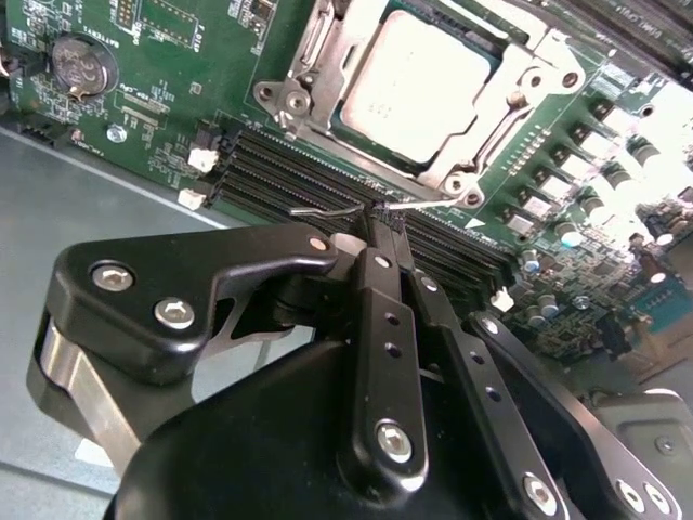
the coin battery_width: 25 mm
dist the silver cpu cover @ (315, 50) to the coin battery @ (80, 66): 90 mm
